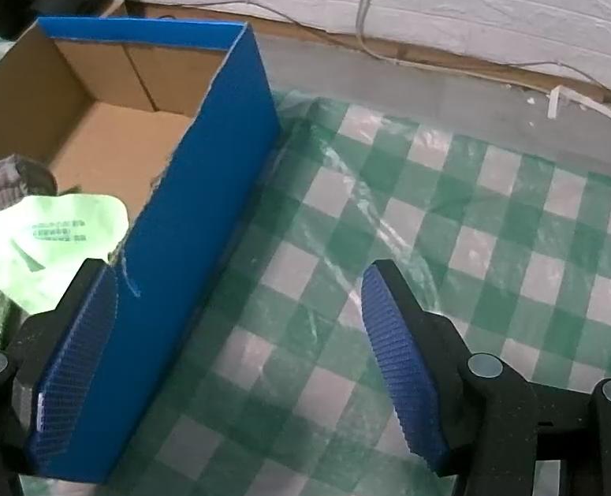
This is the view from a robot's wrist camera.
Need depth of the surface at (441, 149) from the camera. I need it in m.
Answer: 0.364 meters
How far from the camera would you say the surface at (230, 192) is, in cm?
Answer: 32.2 centimeters
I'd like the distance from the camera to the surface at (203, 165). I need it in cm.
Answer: 27.7 centimeters
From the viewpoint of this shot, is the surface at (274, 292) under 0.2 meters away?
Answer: no
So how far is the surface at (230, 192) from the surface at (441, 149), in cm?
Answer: 16.6 centimeters
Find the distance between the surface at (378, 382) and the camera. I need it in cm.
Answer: 31.0 centimeters
